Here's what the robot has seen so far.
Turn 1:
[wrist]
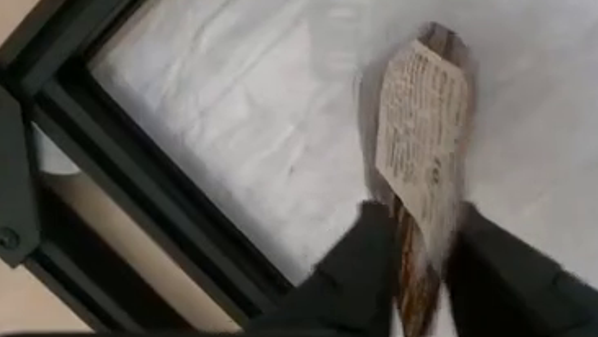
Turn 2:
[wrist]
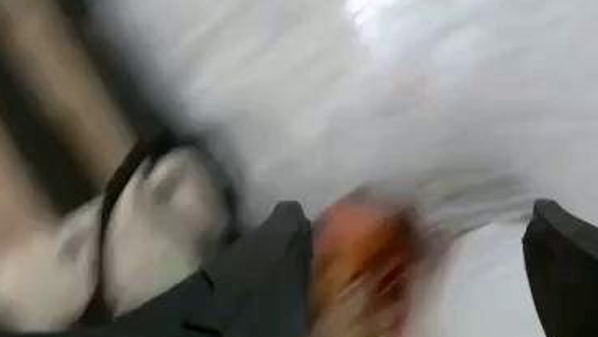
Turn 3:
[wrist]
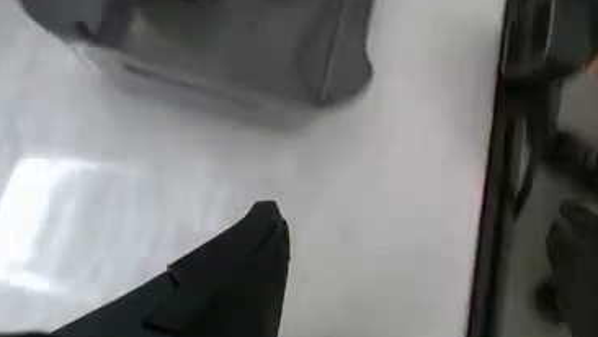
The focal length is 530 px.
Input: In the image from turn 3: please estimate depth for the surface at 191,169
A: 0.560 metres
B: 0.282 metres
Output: B
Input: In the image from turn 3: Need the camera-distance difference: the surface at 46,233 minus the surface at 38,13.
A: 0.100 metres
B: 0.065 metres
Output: B
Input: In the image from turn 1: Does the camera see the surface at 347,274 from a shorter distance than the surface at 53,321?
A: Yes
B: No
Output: A
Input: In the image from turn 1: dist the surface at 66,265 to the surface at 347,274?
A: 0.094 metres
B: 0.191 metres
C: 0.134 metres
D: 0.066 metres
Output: B
